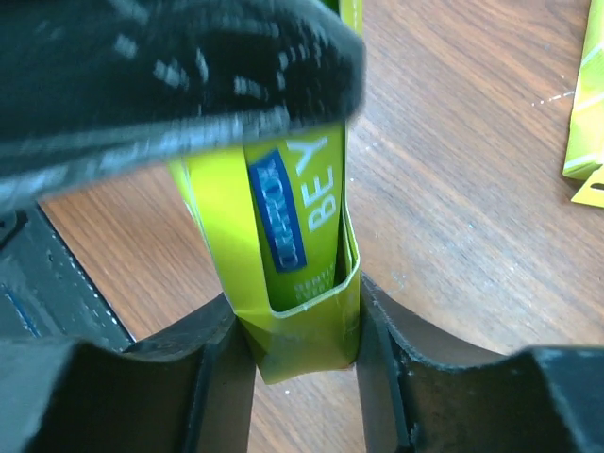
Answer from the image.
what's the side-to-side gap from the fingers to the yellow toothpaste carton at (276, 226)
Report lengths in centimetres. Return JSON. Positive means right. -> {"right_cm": -0.6}
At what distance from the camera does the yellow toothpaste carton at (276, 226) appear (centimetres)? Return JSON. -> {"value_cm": 8.1}
